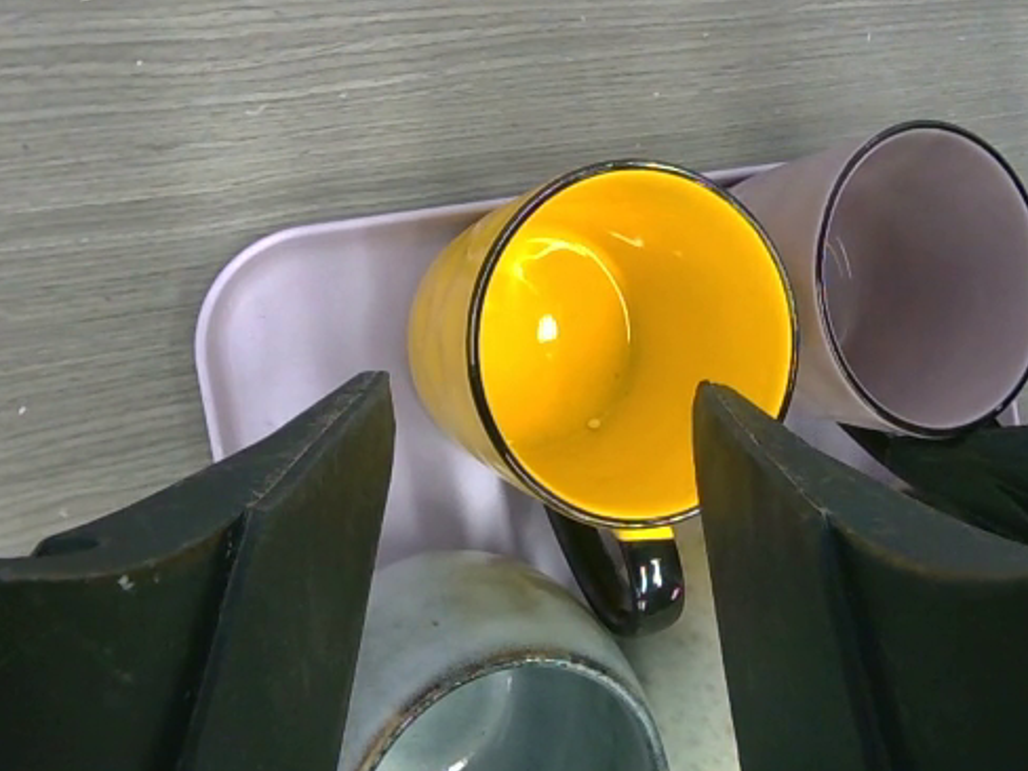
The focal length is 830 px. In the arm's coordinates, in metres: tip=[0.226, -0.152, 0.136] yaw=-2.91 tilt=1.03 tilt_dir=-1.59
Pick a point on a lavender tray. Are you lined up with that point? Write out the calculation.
Lavender tray: pixel (279, 319)
Where the gripper would land, going straight down: (484, 391)
Offset right in the image: about -0.036 m
Offset up in the image: about 0.020 m
Image right, in the arm's axes = (cos(yaw), sin(yaw)) = (cos(-2.91), sin(-2.91)) = (-0.973, -0.230)
Image up, in the arm's axes = (-sin(yaw), cos(yaw)) = (0.230, -0.973)
Move = offset right * image right + offset up * image up = -0.036 * (-0.973, -0.230) + 0.020 * (0.230, -0.973) = (0.040, -0.011) m
New position = tip + move = (0.226, -0.152) + (0.040, -0.011) = (0.266, -0.163) m
Distance to move = sqrt(0.040^2 + (-0.011)^2) = 0.041 m
Lined up (within 0.02 m)? 0.041 >= 0.02, so no
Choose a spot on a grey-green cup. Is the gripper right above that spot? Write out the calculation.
Grey-green cup: pixel (489, 698)
Where the gripper would land, going straight down: (484, 391)
Offset right in the image: about 0.026 m
Offset up in the image: about -0.091 m
Image right, in the arm's axes = (cos(yaw), sin(yaw)) = (cos(-2.91), sin(-2.91)) = (-0.973, -0.230)
Image up, in the arm's axes = (-sin(yaw), cos(yaw)) = (0.230, -0.973)
Move = offset right * image right + offset up * image up = 0.026 * (-0.973, -0.230) + (-0.091) * (0.230, -0.973) = (-0.046, 0.083) m
New position = tip + move = (0.226, -0.152) + (-0.046, 0.083) = (0.180, -0.069) m
Distance to move = sqrt((-0.046)^2 + 0.083^2) = 0.095 m
Lined up (within 0.02 m)? 0.095 >= 0.02, so no
